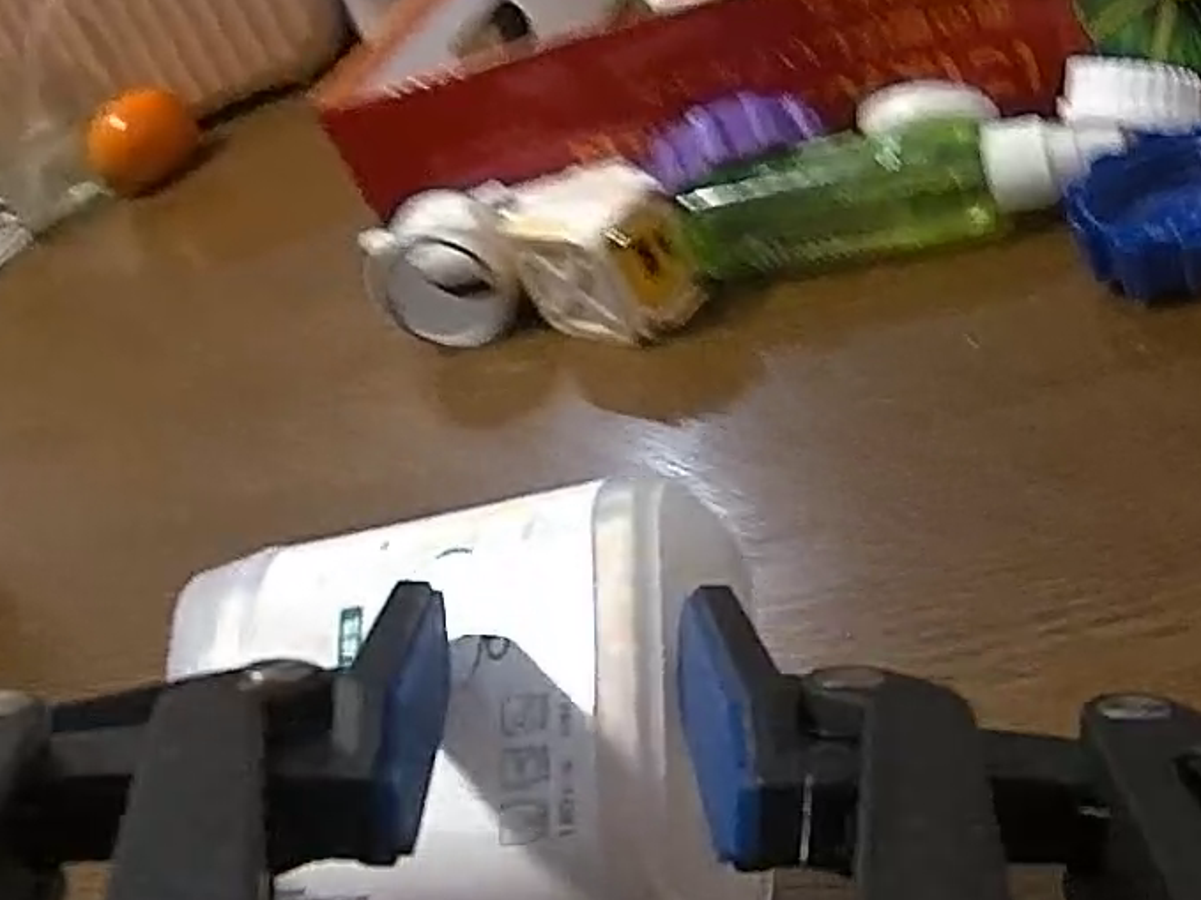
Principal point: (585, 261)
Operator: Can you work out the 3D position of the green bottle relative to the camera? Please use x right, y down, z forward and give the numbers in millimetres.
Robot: (74, -30, 352)
